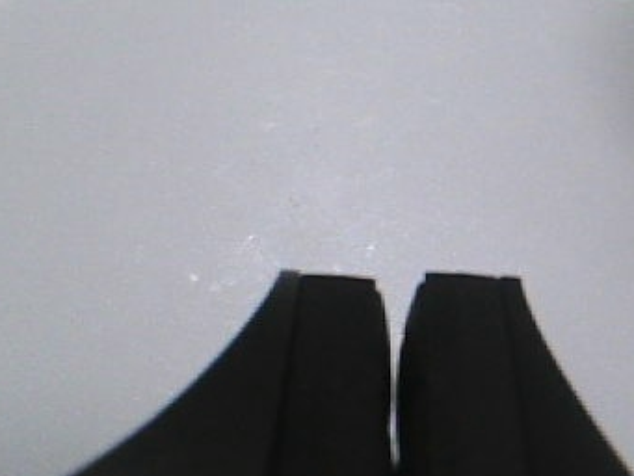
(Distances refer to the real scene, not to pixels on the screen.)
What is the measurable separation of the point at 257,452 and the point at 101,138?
14.67 inches

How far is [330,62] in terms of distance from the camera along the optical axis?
45.4 centimetres

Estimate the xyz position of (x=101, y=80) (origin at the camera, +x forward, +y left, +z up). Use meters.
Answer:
(0.458, 0.107, 0.078)

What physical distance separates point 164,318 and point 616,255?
0.187 metres

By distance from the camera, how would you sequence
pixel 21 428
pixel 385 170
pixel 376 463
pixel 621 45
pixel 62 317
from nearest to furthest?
pixel 376 463 < pixel 21 428 < pixel 62 317 < pixel 385 170 < pixel 621 45

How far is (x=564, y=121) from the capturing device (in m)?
0.423

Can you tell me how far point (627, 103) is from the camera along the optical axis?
1.411ft

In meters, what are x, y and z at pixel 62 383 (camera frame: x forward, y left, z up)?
(0.360, 0.094, -0.053)

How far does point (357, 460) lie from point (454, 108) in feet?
1.184

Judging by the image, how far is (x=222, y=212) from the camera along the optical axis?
401 mm

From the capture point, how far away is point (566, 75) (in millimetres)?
443

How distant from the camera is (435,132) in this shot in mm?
420

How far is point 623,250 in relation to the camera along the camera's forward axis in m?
0.379

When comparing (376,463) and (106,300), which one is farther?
(106,300)

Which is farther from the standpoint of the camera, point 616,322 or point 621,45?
point 621,45

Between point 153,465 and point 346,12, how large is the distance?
1.398 ft

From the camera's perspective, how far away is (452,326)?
103 mm

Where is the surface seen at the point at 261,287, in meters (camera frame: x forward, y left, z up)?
(0.377, 0.022, -0.020)

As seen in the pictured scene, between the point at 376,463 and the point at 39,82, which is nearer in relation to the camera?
the point at 376,463

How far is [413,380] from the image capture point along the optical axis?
97mm

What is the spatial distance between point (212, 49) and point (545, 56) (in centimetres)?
17.1

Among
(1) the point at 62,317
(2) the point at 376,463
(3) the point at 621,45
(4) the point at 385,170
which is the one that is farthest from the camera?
(3) the point at 621,45
